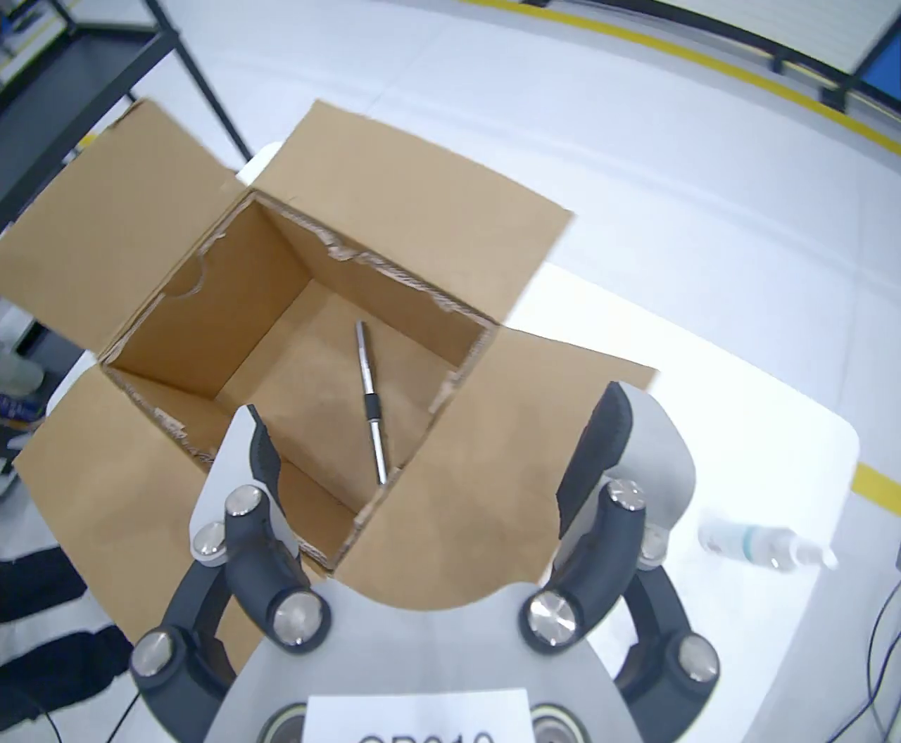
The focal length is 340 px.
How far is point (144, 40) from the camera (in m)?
0.500
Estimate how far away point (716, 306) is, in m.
1.088
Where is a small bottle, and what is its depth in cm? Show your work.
Position in the image: (754, 542)
Edge pixels: (764, 568), (769, 526)
Size in the image = √((769 − 764)² + (568 − 526)²) = 42 px
Real size ≈ 3.6 cm
Depth = focal length × real size / size in the image = 340 × 3.6 / 42 = 29.1 cm
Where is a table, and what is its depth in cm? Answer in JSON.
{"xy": [740, 423], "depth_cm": 38.9}
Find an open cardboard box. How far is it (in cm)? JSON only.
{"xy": [416, 184], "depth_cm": 31.8}
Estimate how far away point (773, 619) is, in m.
0.333
